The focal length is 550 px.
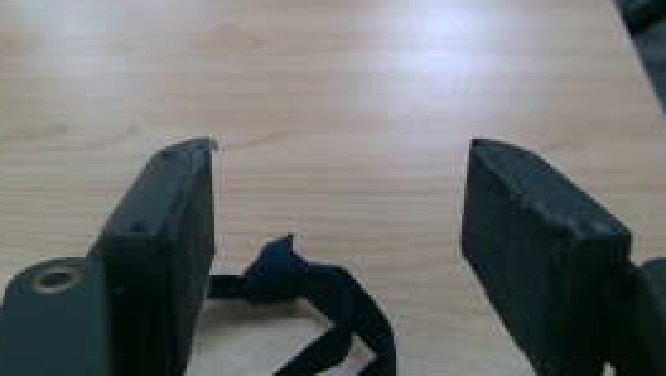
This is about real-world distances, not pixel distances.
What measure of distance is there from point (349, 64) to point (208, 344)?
0.464 feet

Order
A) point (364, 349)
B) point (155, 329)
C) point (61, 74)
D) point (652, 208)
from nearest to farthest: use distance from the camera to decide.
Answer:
point (155, 329), point (364, 349), point (652, 208), point (61, 74)

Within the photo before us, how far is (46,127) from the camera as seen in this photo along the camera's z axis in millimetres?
234

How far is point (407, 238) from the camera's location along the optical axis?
192mm

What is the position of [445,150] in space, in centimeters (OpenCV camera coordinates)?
(4.3, -1.5, 21.6)

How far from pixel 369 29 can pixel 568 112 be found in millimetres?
100

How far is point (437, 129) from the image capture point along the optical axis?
0.224 m

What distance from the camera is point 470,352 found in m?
0.167

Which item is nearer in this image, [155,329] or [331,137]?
[155,329]

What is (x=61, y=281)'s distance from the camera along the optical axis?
67mm

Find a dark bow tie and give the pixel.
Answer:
(319,339)

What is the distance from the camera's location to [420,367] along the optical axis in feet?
0.540

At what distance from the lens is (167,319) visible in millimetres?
73

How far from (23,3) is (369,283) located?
265 mm

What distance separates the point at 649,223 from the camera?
0.192m

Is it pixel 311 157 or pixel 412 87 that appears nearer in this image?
pixel 311 157

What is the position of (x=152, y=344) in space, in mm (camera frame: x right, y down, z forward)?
(-24, 21, 73)
